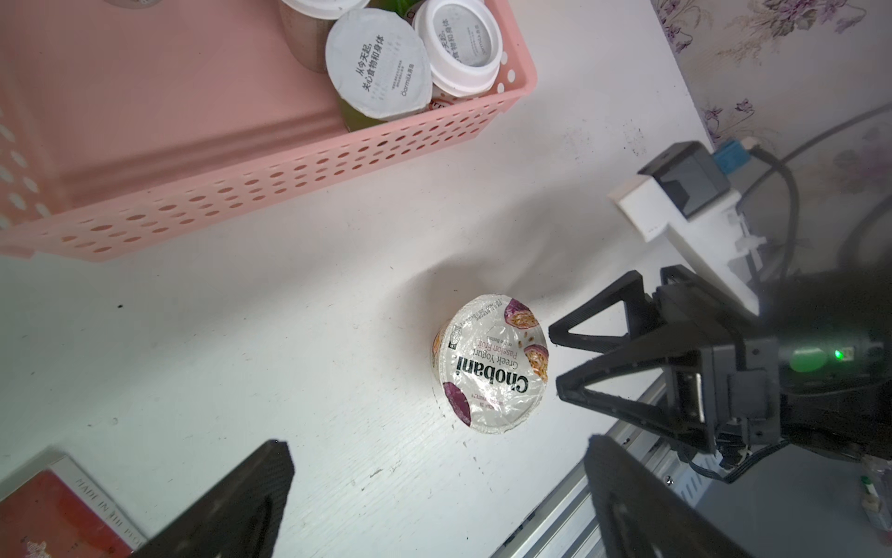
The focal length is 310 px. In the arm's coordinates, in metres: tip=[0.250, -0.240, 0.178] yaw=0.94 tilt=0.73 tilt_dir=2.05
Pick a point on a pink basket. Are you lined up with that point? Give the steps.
Pink basket: at (168, 124)
Going straight down, the gripper lands at: (362, 378)
Error right in the image ≈ -0.142 m
Error up in the image ≈ 0.170 m
Image right, in the arm's axes = (cos(yaw), sin(yaw)) = (cos(0.94), sin(0.94)) = (0.590, 0.808)
Image up, in the arm's axes = (-sin(yaw), cos(yaw)) = (-0.808, 0.590)
Move = error right * image right + error up * image up = -0.142 * (0.590, 0.808) + 0.170 * (-0.808, 0.590) = (-0.221, -0.014) m
New position = tip + move = (0.250, -0.240) + (-0.221, -0.014) = (0.029, -0.254) m
Distance to move = sqrt((-0.221)^2 + (-0.014)^2) = 0.221 m
Lined up (within 0.02 m)? 0.221 >= 0.02, so no
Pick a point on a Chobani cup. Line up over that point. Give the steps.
Chobani cup: at (490, 349)
Going straight down, the gripper lands at: (362, 378)
Error right in the image ≈ 0.079 m
Error up in the image ≈ 0.022 m
Image right, in the arm's axes = (cos(yaw), sin(yaw)) = (cos(0.94), sin(0.94)) = (0.590, 0.808)
Image up, in the arm's axes = (-sin(yaw), cos(yaw)) = (-0.808, 0.590)
Move = error right * image right + error up * image up = 0.079 * (0.590, 0.808) + 0.022 * (-0.808, 0.590) = (0.029, 0.077) m
New position = tip + move = (0.250, -0.240) + (0.029, 0.077) = (0.279, -0.163) m
Distance to move = sqrt(0.029^2 + 0.077^2) = 0.082 m
Lined up before the move (within 0.02 m)? 0.082 >= 0.02, so no
